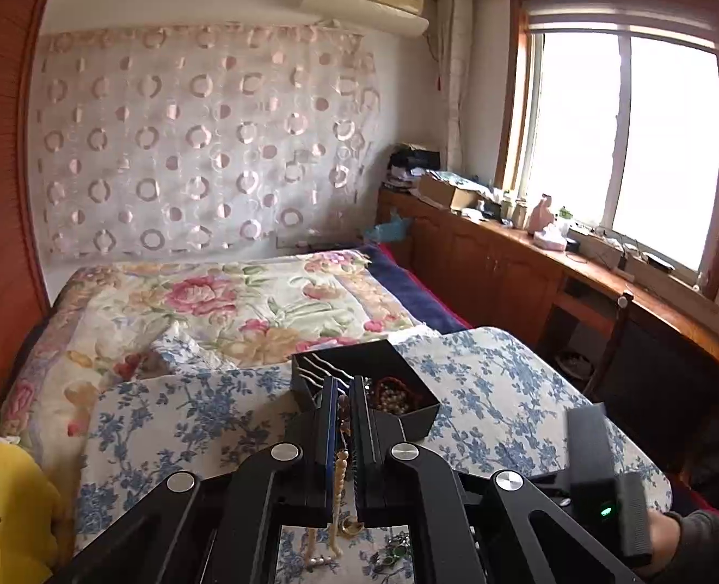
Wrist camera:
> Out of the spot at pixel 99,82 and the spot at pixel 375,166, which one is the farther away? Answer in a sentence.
I think the spot at pixel 375,166.
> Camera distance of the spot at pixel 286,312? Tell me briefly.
About 1.12 metres from the camera.
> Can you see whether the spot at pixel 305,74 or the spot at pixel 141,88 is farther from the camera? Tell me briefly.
The spot at pixel 305,74, I'd say.
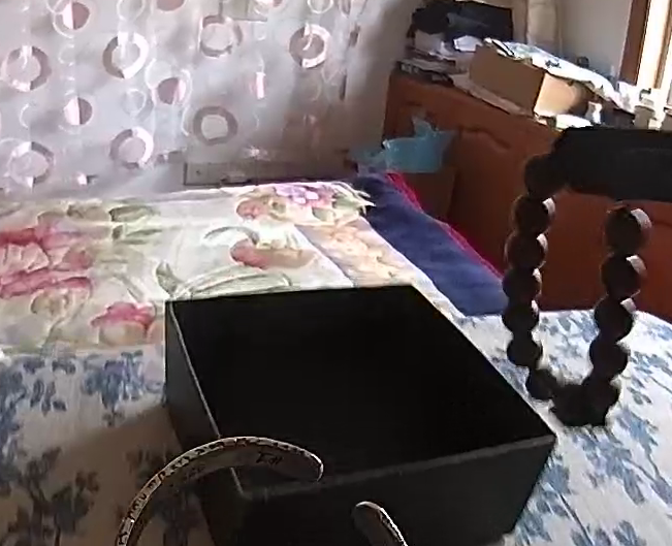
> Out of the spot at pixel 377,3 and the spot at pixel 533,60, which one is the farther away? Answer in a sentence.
I think the spot at pixel 377,3.
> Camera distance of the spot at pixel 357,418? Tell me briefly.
About 0.31 metres from the camera.
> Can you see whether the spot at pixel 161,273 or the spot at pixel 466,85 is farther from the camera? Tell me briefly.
The spot at pixel 466,85, I'd say.
